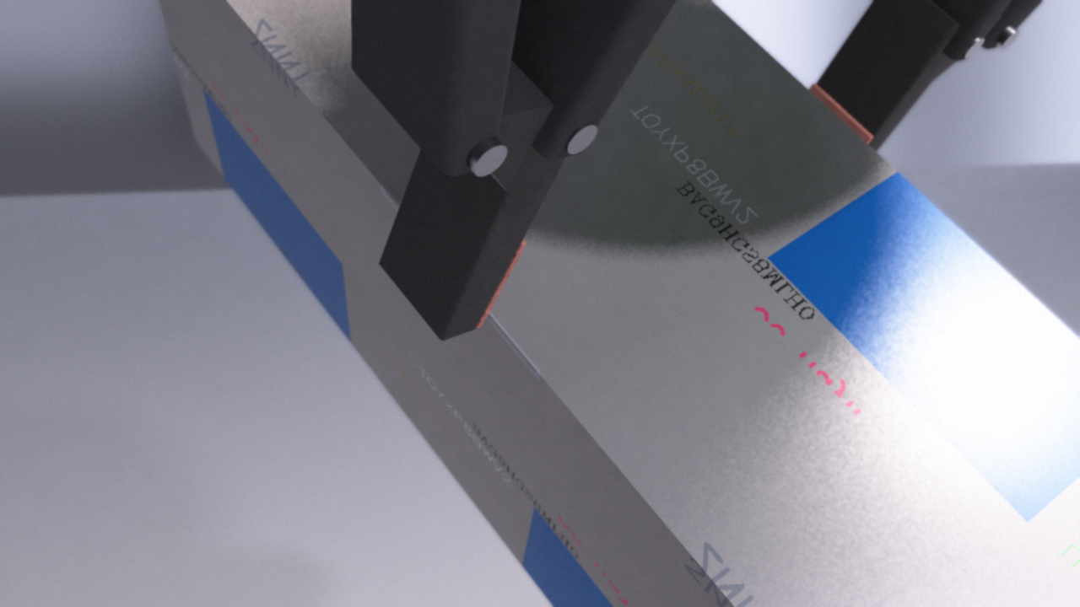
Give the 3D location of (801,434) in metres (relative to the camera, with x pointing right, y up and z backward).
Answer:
(0.036, -0.018, -0.163)

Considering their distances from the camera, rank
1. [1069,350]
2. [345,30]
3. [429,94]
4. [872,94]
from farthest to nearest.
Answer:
1. [872,94]
2. [345,30]
3. [1069,350]
4. [429,94]

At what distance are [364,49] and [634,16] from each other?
0.030 m

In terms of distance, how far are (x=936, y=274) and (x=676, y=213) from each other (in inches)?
1.59

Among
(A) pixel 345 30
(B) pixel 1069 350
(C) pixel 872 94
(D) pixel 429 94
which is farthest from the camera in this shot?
(C) pixel 872 94

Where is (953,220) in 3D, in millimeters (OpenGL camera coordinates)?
(892, 179, -2548)

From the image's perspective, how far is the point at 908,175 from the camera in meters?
4.146

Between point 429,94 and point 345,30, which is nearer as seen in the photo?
point 429,94

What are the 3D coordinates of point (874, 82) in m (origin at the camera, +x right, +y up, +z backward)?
(0.062, 0.041, -0.220)

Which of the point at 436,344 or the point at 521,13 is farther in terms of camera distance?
the point at 436,344

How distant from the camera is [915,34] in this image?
0.694 ft

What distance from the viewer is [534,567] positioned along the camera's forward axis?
8.59 inches

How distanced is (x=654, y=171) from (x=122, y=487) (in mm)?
713

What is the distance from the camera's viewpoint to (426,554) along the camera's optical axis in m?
0.680

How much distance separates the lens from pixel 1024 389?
170mm

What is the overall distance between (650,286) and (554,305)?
1.5cm

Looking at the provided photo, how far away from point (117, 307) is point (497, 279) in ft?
5.018

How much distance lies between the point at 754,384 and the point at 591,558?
4.2cm

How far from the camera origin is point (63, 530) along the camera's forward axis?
0.730 meters

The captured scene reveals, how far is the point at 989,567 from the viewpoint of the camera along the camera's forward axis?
15.5cm

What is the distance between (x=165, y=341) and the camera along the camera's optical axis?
1.336 m

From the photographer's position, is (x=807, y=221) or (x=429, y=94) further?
(x=807, y=221)

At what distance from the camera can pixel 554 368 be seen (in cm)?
16.5
